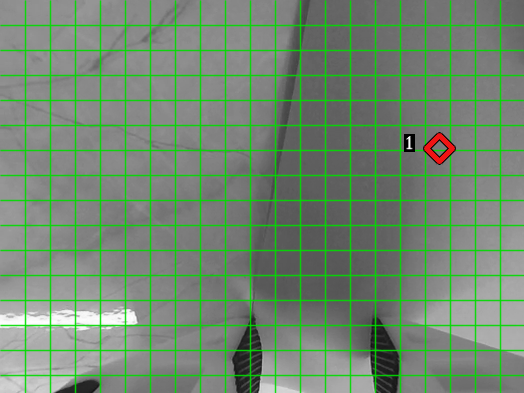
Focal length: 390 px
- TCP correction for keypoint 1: Right 2.4 centimetres and up 4.5 centimetres.
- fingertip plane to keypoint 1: 0.6 centimetres.
